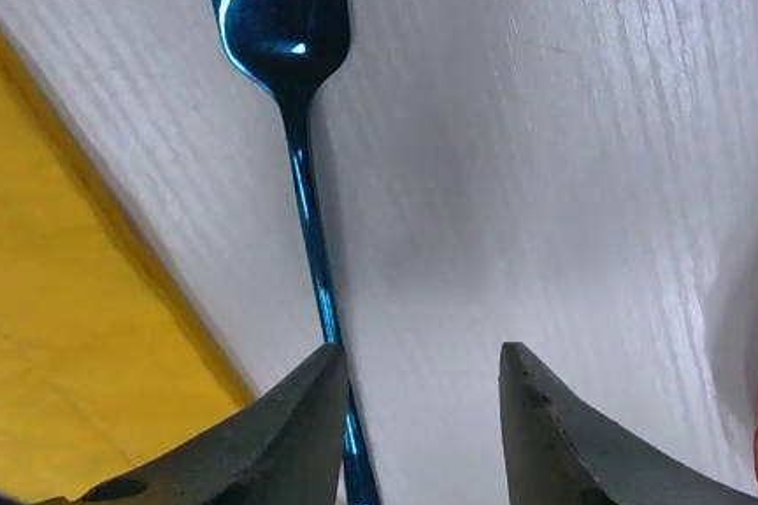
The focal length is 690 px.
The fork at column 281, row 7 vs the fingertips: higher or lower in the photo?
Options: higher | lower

higher

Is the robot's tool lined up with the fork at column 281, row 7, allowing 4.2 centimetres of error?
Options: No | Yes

No

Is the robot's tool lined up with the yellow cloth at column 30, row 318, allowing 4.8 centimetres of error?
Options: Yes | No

No

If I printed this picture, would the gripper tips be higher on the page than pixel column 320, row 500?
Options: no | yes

yes

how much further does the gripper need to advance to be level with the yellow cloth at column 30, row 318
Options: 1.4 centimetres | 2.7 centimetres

1.4 centimetres

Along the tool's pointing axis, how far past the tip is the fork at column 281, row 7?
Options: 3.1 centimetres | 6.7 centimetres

3.1 centimetres

